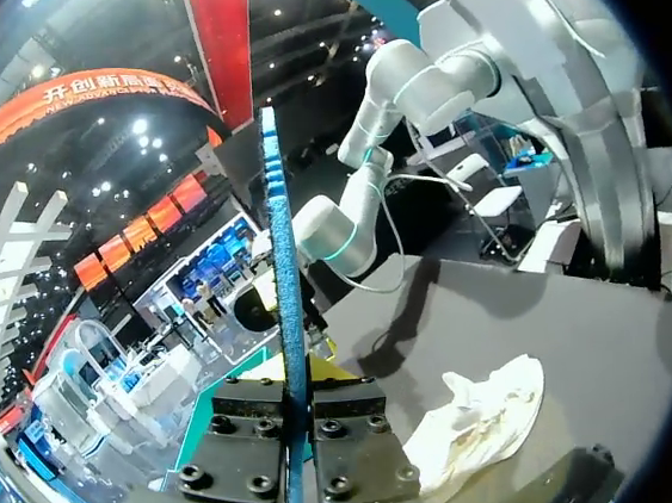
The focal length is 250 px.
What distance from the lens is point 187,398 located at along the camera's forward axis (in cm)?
331.5

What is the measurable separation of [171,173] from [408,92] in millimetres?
6597

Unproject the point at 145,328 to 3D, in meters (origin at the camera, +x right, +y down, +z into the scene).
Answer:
(-4.788, 1.924, 4.827)

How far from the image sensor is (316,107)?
102.02 inches

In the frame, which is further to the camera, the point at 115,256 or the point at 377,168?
the point at 115,256

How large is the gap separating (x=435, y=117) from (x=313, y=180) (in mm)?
2228

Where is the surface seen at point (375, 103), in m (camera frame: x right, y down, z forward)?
(0.087, -0.302, 0.448)

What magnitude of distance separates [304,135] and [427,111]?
8.001 ft

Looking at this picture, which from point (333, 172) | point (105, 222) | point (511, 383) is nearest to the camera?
point (511, 383)

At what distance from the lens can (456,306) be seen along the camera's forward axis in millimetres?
554

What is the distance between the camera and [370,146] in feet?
1.85

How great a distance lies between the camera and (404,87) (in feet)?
1.22

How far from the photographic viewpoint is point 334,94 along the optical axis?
271.2cm

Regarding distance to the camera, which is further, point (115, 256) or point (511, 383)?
point (115, 256)

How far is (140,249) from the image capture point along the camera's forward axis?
5.02 metres

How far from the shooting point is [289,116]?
2441 mm

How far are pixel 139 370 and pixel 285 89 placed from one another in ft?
22.88

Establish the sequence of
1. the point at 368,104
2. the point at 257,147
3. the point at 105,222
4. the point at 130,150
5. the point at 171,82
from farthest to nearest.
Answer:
the point at 105,222 → the point at 130,150 → the point at 171,82 → the point at 257,147 → the point at 368,104

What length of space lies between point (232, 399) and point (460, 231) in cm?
259.2

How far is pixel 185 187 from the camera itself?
5.40m

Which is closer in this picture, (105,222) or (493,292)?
(493,292)

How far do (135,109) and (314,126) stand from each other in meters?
3.57

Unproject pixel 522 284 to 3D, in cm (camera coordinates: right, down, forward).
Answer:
(41.7, 6.6, 44.6)
